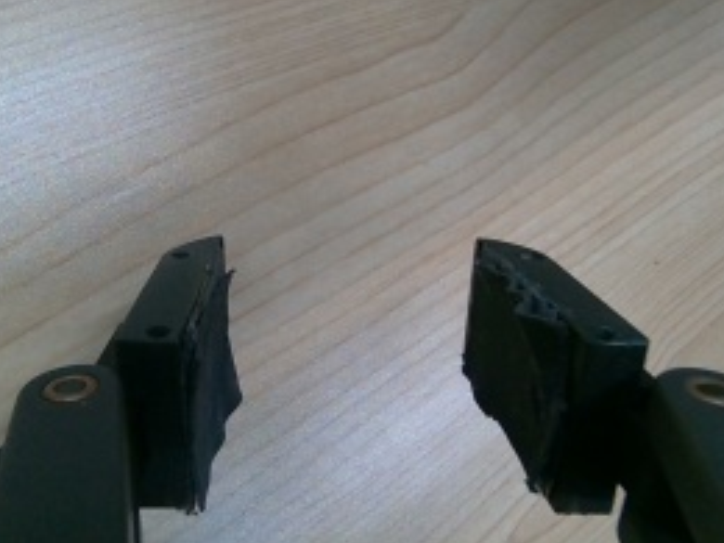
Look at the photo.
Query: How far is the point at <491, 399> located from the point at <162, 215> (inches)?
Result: 2.8 inches
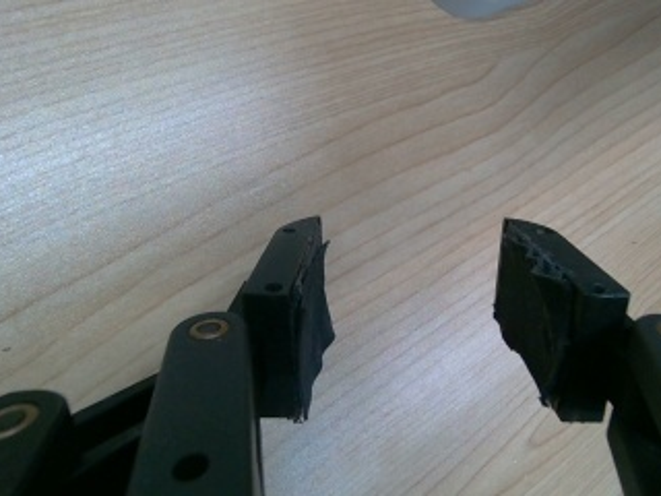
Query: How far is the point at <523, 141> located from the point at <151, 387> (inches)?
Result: 5.7 inches
